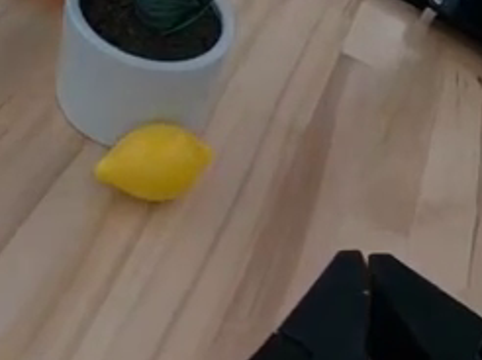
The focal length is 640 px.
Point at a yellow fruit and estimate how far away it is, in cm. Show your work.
Location: (155, 161)
Edges: (121, 139), (188, 187)
Size in pixels = √((188 − 121)² + (187 − 139)²) = 82 px
Real size ≈ 4.5 cm
Distance from the camera = focal length × real size ÷ size in pixels = 640 × 4.5 ÷ 82 = 35.1 cm
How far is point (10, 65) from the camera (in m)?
0.394
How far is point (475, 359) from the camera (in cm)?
6.8
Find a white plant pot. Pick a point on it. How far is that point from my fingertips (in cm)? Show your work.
Where the fingertips would meet: at (368, 289), depth ≈ 11.0 cm
White plant pot: at (124, 90), depth ≈ 34.6 cm
Ahead = object depth − fingertip depth = 34.6 − 11.0 = 23.6 cm
Right of the fingertips ≈ -11.1 cm
Down from the fingertips ≈ -6.7 cm
Distance = √(ahead² + right² + down²) = √(23.6² + (-11.1)² + (-6.7)²) = 26.9 cm
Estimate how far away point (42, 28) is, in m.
0.420
